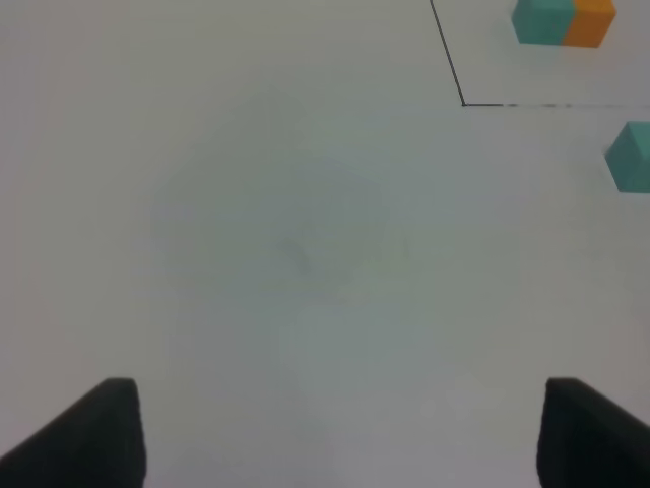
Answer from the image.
- Which is the more distant of the spot at x=31, y=132 and the spot at x=272, y=288?
- The spot at x=31, y=132.
- What's the distance between the spot at x=236, y=300 and the spot at x=31, y=132, in cm? A rough figure will do. Say it as you would aloud.
- Twenty-one centimetres.
- Where along the depth axis is the spot at x=516, y=406, counting from the camera, in cm? A rough figure will do. Say it as you would aloud.
- Thirty-six centimetres.
- In this image, is the spot at x=611, y=124 over 100 centimetres away from the camera? (Y/N)
- N.
- Estimate the distance that separates the spot at x=516, y=406 and the spot at x=611, y=124. [cm] A rough figure will do. Say it as you would aloud.
- Twenty-six centimetres.
- Estimate the real-world distance between the spot at x=290, y=25 and the spot at x=272, y=288. [cm] A rough figure will do. Say it as you would aloud.
- Twenty-seven centimetres.
